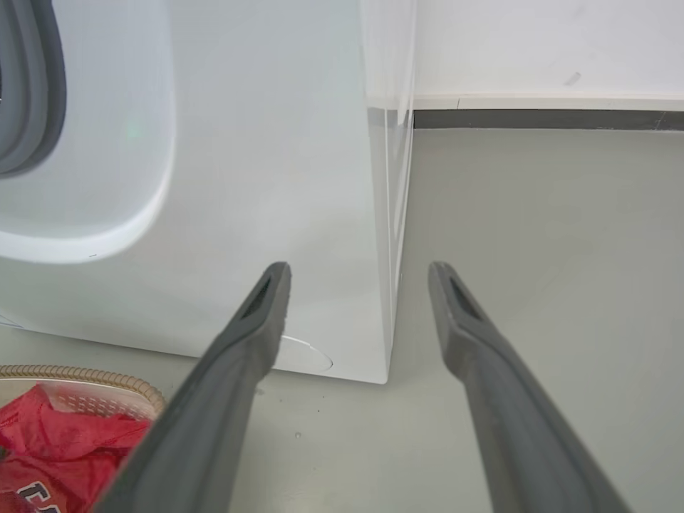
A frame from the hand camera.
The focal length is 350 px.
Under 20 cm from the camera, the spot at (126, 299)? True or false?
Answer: False.
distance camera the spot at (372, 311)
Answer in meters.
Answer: 0.274 m.
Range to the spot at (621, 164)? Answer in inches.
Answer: 24.3 in.
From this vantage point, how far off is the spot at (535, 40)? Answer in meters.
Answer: 0.606 m.
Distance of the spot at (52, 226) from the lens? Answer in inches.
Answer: 11.8 in.
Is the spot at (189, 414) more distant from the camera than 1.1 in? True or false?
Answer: True.
